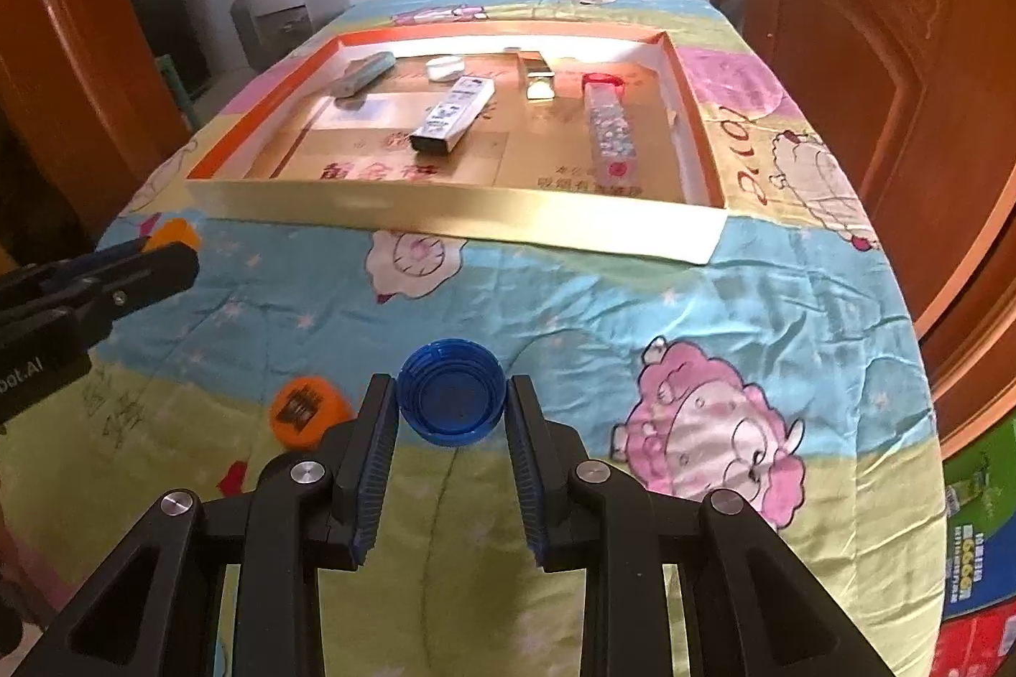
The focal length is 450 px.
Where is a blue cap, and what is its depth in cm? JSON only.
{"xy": [453, 385], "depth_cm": 12.1}
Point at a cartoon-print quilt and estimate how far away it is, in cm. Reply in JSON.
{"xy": [764, 372], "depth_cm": 14.2}
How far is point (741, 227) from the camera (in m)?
0.19
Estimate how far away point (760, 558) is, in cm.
4.8
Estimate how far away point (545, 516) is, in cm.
7.1
